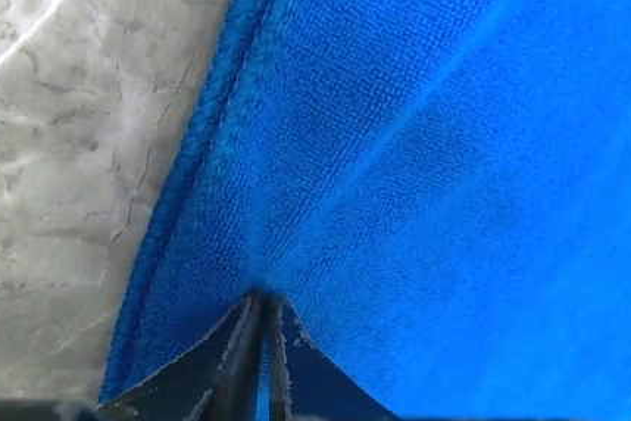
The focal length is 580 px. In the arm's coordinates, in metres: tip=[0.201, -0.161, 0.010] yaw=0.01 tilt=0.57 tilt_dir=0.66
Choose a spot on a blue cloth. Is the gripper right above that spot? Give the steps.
Blue cloth: at (471, 139)
Where the gripper would land: (258, 301)
Gap right in the picture ≈ 0.059 m
Gap up in the picture ≈ 0.036 m
Picture right, in the arm's axes = (cos(yaw), sin(yaw)) = (cos(0.01), sin(0.01)) = (1.000, 0.010)
Picture up, in the arm's axes = (-sin(yaw), cos(yaw)) = (-0.010, 1.000)
Move = gap right × picture right + gap up × picture up = 0.059 × (1.000, 0.010) + 0.036 × (-0.010, 1.000) = (0.059, 0.037) m
Goal = tip + move = (0.201, -0.161) + (0.059, 0.037) = (0.260, -0.124) m
Length of the move = √(0.059² + 0.037²) = 0.070 m
Lined up (within 0.02 m)? 0.070 ≥ 0.02, so no
